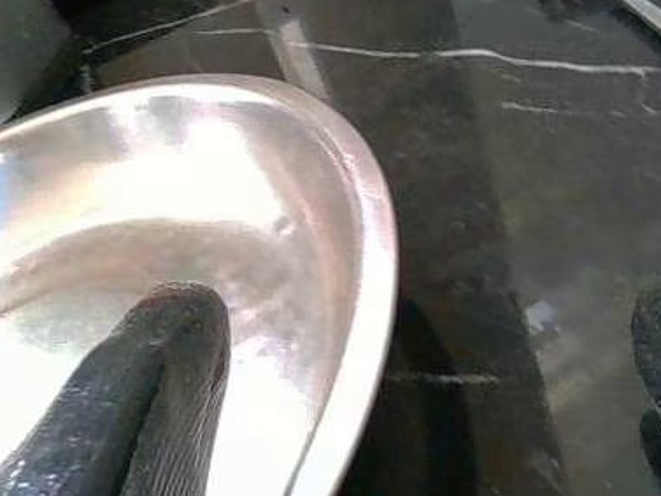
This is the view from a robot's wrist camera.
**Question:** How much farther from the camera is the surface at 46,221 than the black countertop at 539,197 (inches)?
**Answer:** 2.1 inches

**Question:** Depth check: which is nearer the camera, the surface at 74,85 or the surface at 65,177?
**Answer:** the surface at 65,177

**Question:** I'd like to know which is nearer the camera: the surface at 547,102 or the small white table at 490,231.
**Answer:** No small white table in view, so I can't say.

